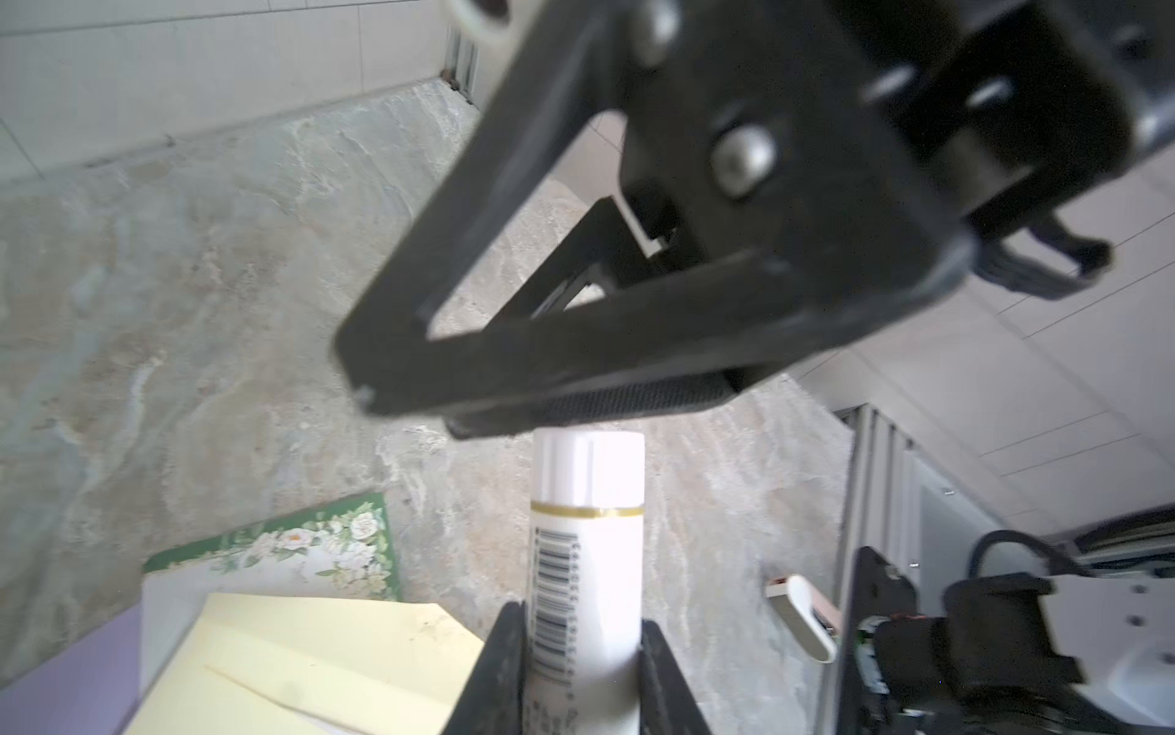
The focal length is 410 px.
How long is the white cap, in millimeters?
22mm
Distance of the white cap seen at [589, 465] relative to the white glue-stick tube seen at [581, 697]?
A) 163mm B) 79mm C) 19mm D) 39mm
D
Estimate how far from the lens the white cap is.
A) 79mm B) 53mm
A
